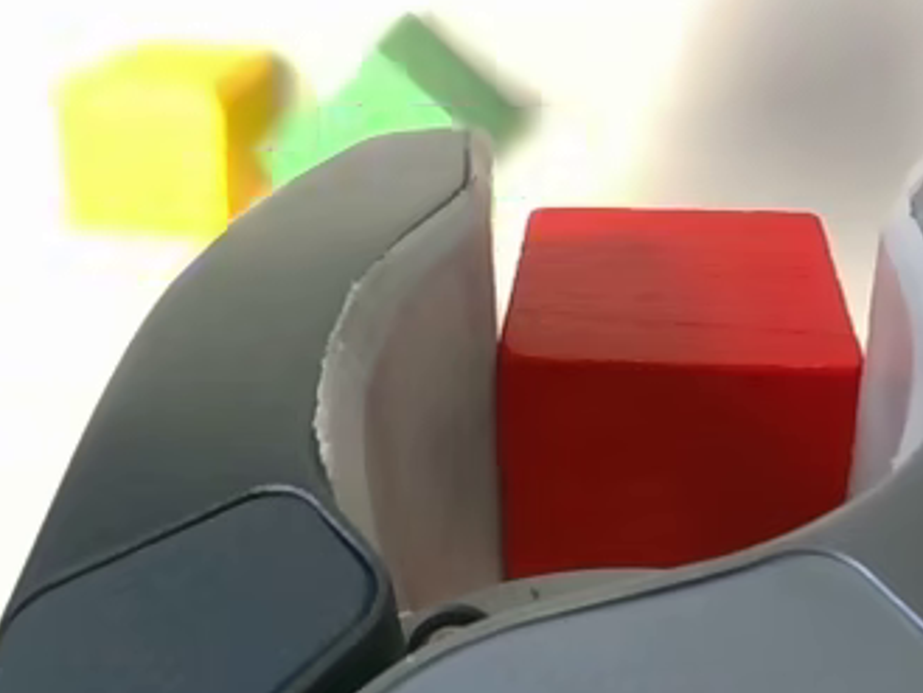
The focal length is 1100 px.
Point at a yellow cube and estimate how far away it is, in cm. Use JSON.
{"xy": [164, 127], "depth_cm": 24.4}
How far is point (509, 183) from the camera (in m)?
0.282
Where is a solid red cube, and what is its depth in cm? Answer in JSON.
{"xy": [643, 380], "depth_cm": 11.2}
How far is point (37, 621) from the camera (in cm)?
6.7
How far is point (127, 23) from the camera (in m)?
0.278
